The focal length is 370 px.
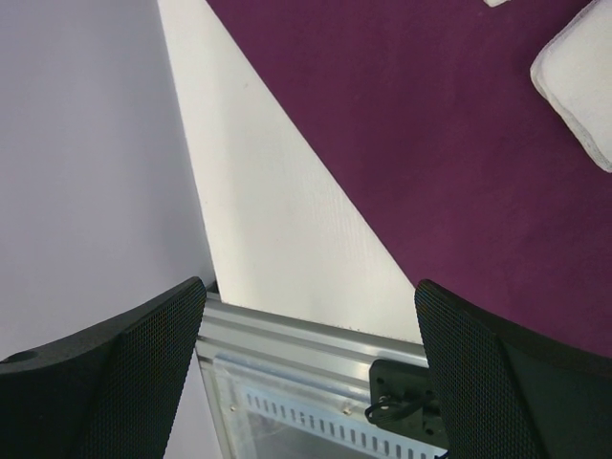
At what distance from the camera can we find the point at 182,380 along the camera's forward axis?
0.122 meters

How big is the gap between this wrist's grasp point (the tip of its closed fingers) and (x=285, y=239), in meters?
0.165

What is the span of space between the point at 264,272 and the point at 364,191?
0.128 m

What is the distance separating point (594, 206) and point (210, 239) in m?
0.293

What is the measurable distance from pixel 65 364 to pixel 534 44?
0.232 meters

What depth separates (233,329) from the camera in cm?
38.3

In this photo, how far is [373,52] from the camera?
225mm

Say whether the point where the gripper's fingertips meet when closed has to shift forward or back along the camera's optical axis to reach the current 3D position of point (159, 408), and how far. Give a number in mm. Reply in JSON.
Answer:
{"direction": "back", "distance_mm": 45}

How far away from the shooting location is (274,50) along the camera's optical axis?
254 millimetres

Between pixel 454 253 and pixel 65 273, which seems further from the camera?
pixel 65 273

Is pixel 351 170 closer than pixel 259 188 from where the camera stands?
Yes

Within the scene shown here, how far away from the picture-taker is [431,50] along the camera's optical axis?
210 mm

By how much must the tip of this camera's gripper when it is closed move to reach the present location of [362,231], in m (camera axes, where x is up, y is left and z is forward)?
(0.021, -0.038, 0.126)

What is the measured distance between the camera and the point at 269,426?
41.1cm

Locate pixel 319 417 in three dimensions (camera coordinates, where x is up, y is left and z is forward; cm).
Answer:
(-18.3, -0.7, 36.7)

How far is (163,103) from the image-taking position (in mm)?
325

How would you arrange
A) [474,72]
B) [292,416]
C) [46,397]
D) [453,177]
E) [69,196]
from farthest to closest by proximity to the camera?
1. [292,416]
2. [69,196]
3. [453,177]
4. [474,72]
5. [46,397]

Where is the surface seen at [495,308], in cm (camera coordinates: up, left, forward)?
(-5.1, -12.3, 24.8)

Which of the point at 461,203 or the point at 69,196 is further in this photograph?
the point at 69,196

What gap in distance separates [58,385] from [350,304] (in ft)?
0.841

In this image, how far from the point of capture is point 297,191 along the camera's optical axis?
28.9 cm

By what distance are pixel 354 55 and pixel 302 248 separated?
0.487ft

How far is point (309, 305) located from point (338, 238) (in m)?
0.075

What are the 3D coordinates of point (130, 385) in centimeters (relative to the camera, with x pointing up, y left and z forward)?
(-3.7, 4.3, 8.8)

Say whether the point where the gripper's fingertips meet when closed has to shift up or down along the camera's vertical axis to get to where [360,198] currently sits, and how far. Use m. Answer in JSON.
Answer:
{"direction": "up", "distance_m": 0.044}

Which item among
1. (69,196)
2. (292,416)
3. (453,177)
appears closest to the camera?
(453,177)

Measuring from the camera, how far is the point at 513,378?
77 mm
